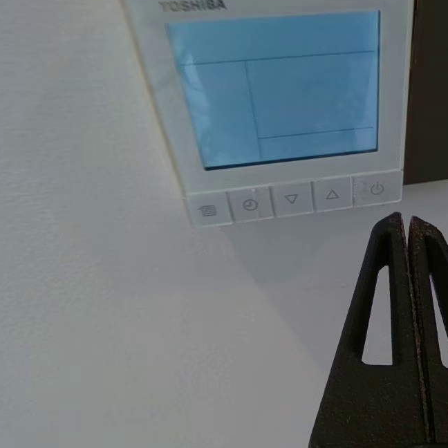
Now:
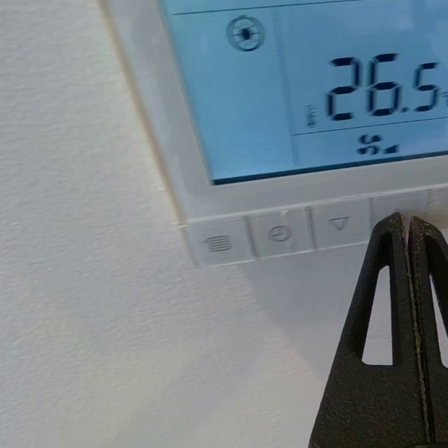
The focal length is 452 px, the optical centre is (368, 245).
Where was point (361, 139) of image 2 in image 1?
[305, 142]
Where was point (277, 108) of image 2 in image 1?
[248, 122]
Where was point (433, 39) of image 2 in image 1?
[348, 83]
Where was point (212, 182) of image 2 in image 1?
[205, 168]
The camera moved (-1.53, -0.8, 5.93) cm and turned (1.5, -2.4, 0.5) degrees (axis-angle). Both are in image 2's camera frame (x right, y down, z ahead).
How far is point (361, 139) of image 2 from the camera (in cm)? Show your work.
Match in image 1: (305, 142)
Lens distortion: small
Without the rotation = (305, 142) rotated by (-1.5, 2.4, -0.5) degrees = (324, 155)
Parallax in x = 324 − 361 = -37 px
Pixels from centre = 324 − 368 = -44 px
Depth = (focal length × move right − pixels from centre × move ahead) ÷ parallax = (452 × (-1.53) − (-44) × 5.93) ÷ (-37) = (-691.56 − (-260.92)) ÷ (-37) = -430.64 ÷ (-37) = 11.6 cm
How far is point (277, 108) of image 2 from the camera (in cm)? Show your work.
Match in image 1: (248, 122)
Lens distortion: small
Without the rotation = (248, 122) rotated by (-1.5, 2.4, -0.5) degrees = (268, 137)
Parallax in y = 137 − 108 = 29 px
Pixels from centre = 137 − 245 = -108 px
Depth = (focal length × move down − pixels from centre × move ahead) ÷ parallax = (452 × (-0.8) − (-108) × 5.93) ÷ 29 = (-361.6 − (-640.44)) ÷ 29 = 278.84 ÷ 29 = 9.6 cm
